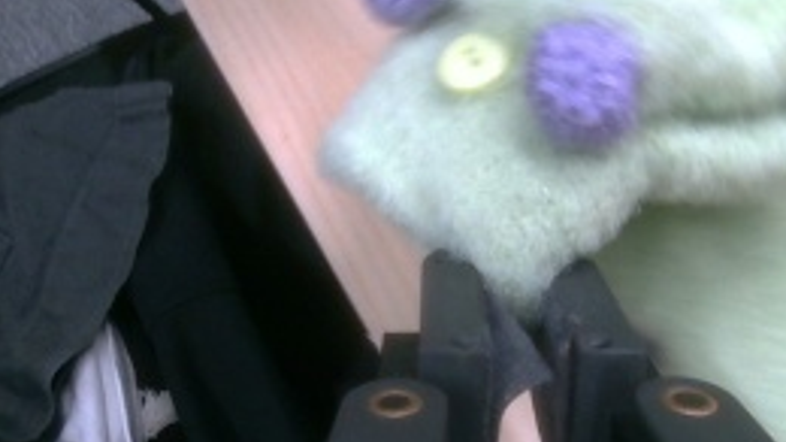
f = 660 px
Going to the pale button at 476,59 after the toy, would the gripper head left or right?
left
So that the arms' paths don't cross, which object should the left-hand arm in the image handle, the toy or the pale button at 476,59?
the pale button
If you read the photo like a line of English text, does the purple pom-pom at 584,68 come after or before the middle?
after
